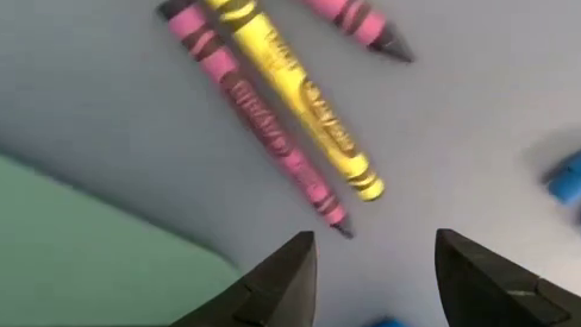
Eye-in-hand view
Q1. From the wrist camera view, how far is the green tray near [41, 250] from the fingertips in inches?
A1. The fingertips are 4.4 in from the green tray near [41, 250].

